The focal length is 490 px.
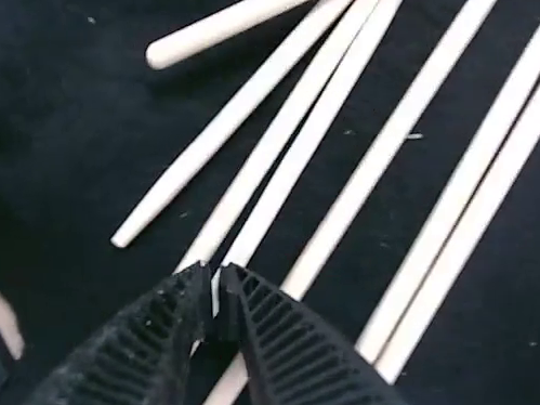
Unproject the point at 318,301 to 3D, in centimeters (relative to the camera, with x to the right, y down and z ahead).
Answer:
(1.2, 2.5, 12.4)

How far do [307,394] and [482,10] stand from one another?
0.10 metres

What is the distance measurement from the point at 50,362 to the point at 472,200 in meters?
0.12

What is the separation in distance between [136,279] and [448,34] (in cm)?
10.0

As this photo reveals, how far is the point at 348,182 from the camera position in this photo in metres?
0.12

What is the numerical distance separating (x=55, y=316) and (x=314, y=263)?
6.9 cm

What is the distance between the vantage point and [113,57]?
12.7cm

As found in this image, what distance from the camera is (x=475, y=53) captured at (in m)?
0.12

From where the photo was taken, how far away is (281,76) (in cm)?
12.5

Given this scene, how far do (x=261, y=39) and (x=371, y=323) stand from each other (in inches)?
3.01

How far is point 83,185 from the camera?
12.6cm

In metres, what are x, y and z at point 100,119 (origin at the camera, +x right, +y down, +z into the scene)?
(-0.044, -0.022, 0.127)

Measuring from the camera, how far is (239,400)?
0.12 meters

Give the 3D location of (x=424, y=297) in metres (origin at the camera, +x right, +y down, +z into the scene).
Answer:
(0.038, 0.023, 0.122)

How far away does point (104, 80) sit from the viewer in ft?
0.42

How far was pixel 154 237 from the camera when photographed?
0.13 metres

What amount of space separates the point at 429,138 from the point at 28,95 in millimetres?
103

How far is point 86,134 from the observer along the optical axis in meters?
0.13
